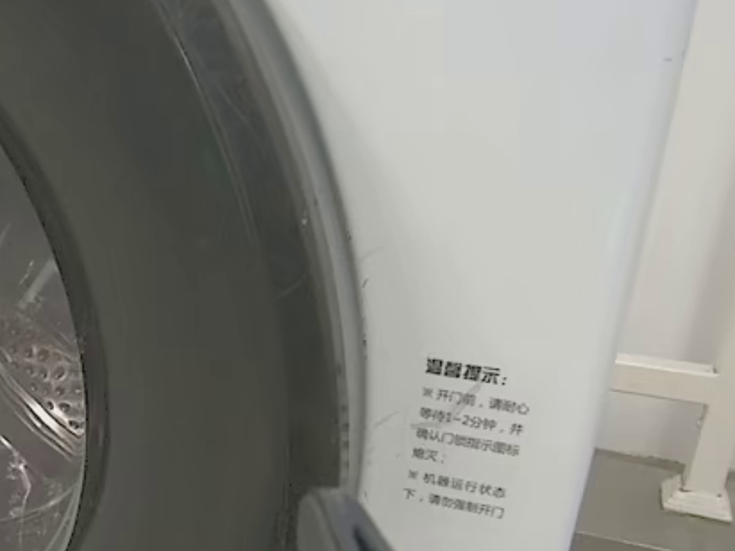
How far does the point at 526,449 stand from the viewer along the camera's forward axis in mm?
266

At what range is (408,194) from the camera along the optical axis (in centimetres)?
25.5

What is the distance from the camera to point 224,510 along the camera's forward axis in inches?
9.35

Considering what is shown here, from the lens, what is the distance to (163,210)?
0.219 m

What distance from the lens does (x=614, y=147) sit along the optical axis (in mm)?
244

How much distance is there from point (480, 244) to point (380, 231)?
0.026 meters

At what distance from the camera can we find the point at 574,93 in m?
0.242

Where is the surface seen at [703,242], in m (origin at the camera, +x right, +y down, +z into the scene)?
(0.344, -0.030, 1.081)

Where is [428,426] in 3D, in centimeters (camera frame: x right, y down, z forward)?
(1.7, 4.5, 27.0)

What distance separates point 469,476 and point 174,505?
87mm

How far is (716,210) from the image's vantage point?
1.070m

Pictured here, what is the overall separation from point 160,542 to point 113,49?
14.1 centimetres

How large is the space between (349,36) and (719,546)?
971 millimetres

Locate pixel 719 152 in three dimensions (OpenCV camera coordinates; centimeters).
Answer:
(34.7, -12.1, 105.5)

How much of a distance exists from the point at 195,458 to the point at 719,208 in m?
0.930

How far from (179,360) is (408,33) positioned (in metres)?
0.103

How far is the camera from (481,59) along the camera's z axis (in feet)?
0.800

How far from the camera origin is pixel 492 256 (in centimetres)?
25.6
